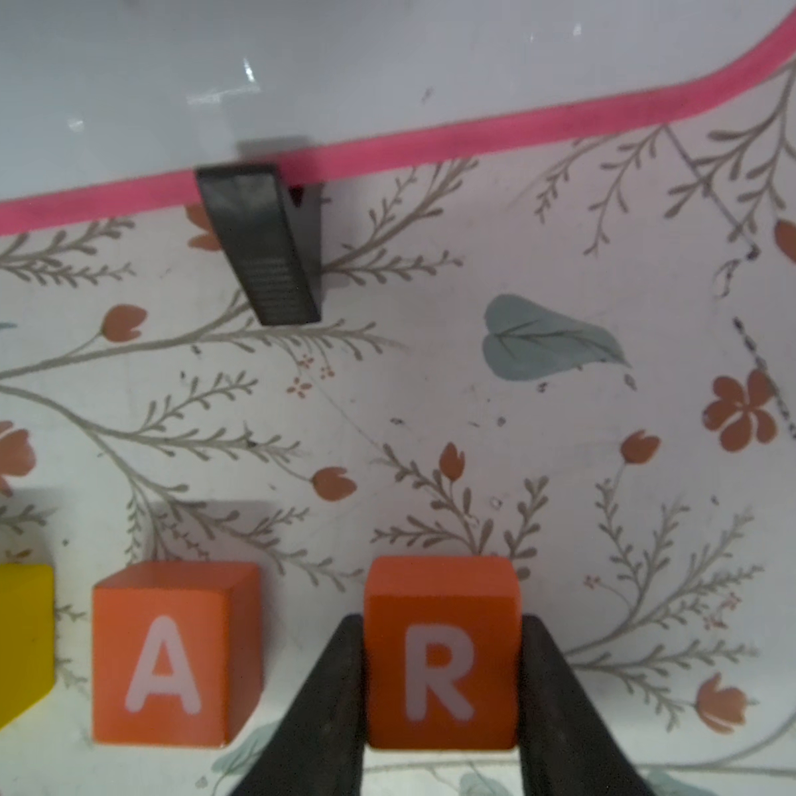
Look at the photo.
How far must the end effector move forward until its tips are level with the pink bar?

3.4 cm.

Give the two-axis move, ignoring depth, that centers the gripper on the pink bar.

4.2 cm right / 9.5 cm up.

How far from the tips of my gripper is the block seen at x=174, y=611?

5.6 cm.

